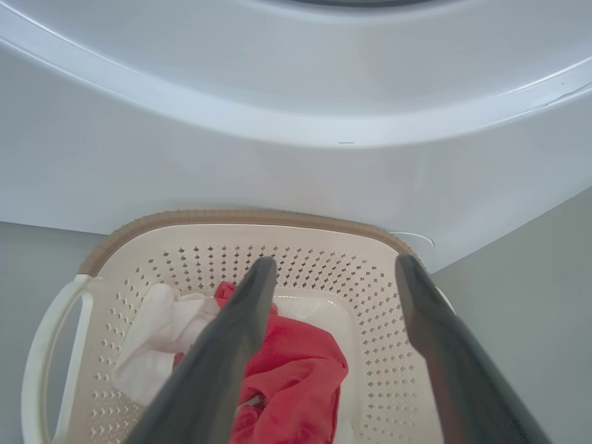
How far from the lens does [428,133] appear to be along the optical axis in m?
0.198

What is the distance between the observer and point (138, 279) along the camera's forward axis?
0.282 meters

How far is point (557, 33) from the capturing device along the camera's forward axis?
14.6 centimetres

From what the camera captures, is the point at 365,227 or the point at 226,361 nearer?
the point at 226,361

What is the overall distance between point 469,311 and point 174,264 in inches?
17.07

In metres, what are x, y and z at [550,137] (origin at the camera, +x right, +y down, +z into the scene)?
(0.180, -0.061, 0.189)

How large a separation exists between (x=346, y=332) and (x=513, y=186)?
0.259 m

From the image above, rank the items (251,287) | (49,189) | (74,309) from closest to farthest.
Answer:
1. (251,287)
2. (74,309)
3. (49,189)

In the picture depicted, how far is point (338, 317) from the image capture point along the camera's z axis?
389mm

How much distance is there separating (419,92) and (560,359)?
55.9cm

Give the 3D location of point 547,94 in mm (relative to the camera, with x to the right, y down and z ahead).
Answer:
(155, -80, 165)

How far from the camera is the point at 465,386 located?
0.055 meters

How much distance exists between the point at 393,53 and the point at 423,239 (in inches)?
8.73

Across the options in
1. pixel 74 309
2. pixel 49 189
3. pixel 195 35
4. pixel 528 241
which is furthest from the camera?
pixel 528 241

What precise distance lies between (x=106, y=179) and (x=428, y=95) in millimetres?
252

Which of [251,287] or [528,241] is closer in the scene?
[251,287]

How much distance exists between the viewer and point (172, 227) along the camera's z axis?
0.851 ft

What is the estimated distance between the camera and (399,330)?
11.88 inches

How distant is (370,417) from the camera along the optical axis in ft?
0.992

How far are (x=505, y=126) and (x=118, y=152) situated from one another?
0.268 meters

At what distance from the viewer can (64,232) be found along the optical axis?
37.1 cm

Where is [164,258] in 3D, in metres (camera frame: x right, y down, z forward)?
(-0.119, 0.034, 0.291)

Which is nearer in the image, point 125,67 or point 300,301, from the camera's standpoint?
point 125,67
